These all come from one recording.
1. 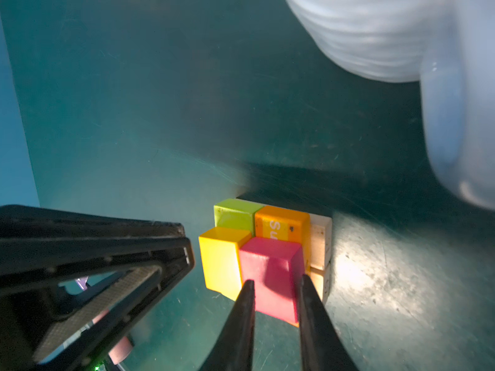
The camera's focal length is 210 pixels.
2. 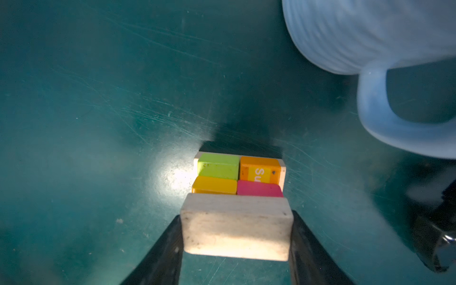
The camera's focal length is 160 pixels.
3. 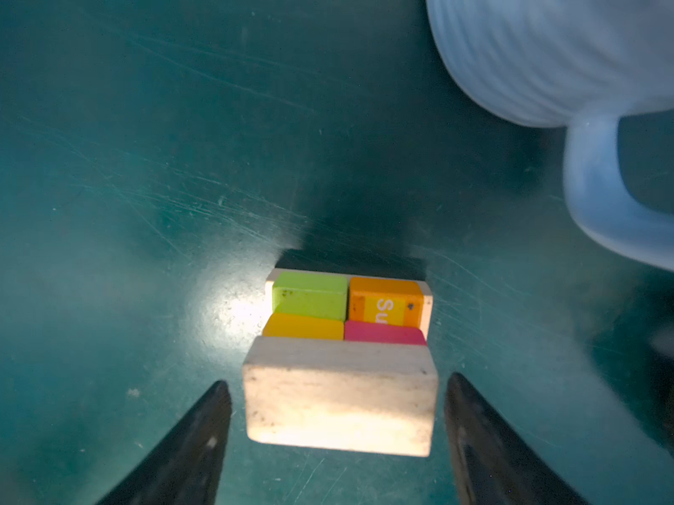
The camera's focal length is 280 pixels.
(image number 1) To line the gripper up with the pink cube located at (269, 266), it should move 0mm to the right and 7mm up.
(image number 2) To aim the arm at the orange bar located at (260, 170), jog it 23mm to the right and 14mm up.
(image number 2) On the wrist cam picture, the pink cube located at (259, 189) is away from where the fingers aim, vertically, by 6mm up.
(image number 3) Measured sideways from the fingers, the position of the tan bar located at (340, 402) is 4mm to the right.
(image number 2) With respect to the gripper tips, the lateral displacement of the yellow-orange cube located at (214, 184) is 9mm to the left.
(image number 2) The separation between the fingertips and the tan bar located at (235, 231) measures 10mm.
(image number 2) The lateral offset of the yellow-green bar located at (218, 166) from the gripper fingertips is 6mm to the left.
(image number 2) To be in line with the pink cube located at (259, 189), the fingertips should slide 21mm to the right.
